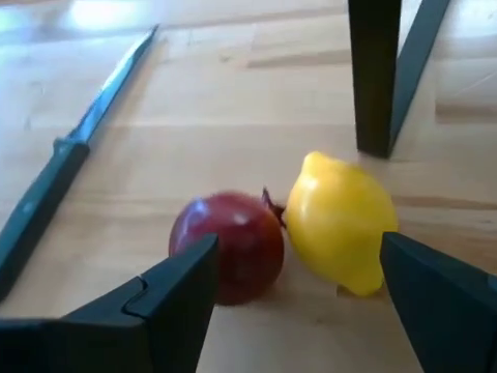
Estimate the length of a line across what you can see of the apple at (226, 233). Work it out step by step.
True size ≈ 4.5 cm
Endpoints: (226, 192), (226, 305)
Size in the image = 305 − 192 = 113 px
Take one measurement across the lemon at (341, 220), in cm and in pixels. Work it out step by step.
True size ≈ 4.6 cm
Endpoints: (322, 277), (360, 167)
Size in the image = √((360 − 322)² + (277 − 167)²) = 116 px
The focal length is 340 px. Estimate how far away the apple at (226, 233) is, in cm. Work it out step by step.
Depth = focal length × true size ÷ size in the image = 340 × 4.5 ÷ 113 = 13.5 cm
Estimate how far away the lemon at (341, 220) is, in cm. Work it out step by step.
Depth = focal length × true size ÷ size in the image = 340 × 4.6 ÷ 116 = 13.5 cm
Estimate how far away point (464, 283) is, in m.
0.07
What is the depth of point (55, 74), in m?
0.27
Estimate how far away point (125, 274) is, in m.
0.18
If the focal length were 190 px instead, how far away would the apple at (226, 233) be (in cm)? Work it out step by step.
Depth = focal length × true size ÷ size in the image = 190 × 4.5 ÷ 113 = 7.6 cm
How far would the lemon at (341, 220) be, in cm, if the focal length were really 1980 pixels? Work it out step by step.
Depth = focal length × true size ÷ size in the image = 1980 × 4.6 ÷ 116 = 78.5 cm
